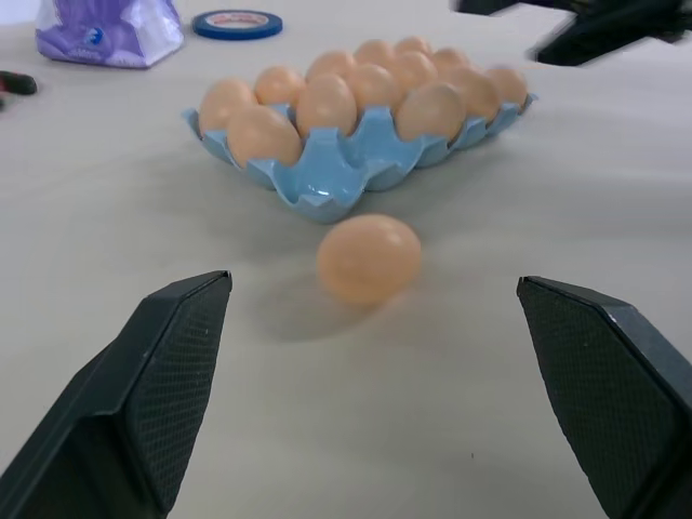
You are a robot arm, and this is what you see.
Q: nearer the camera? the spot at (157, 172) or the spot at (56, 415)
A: The spot at (56, 415)
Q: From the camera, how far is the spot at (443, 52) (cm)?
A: 35.2 centimetres
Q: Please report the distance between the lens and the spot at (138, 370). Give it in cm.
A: 6.1 centimetres
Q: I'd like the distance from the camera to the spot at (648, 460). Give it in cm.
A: 6.1 centimetres
